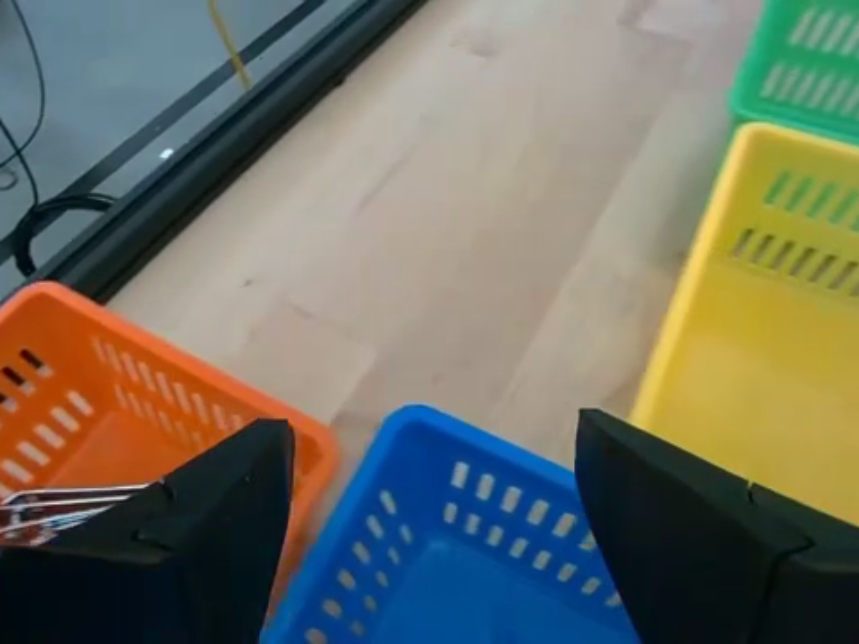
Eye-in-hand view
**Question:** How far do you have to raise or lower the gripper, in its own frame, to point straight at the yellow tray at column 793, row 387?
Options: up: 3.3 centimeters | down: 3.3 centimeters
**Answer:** down: 3.3 centimeters

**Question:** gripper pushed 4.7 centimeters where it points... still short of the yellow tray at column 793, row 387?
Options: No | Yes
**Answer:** Yes

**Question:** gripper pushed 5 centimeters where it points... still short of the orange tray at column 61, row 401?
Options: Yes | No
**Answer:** Yes

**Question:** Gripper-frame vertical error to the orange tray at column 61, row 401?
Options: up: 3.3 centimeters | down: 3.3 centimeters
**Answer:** down: 3.3 centimeters

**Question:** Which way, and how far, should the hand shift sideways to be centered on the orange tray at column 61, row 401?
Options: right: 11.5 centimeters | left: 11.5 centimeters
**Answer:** left: 11.5 centimeters

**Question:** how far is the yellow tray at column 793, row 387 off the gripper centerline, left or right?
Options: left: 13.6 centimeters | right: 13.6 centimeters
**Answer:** right: 13.6 centimeters

